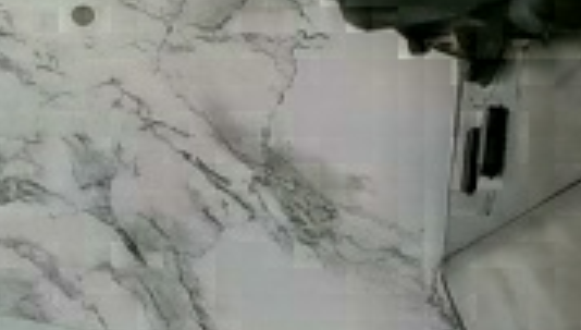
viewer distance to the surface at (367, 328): 27 centimetres.
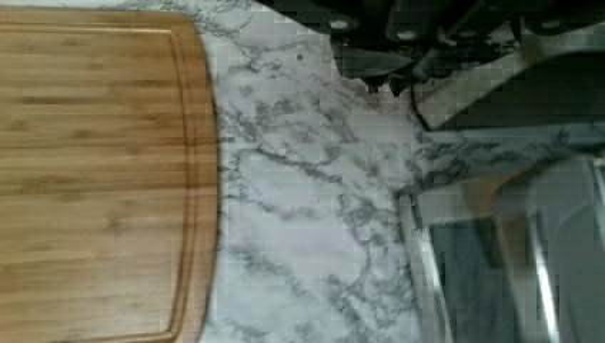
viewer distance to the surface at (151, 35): 39 centimetres.
